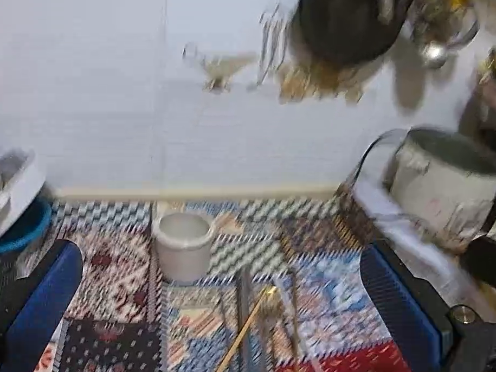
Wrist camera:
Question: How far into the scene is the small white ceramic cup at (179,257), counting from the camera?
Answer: 46.6 cm

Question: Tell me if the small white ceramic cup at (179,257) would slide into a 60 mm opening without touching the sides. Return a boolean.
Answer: False

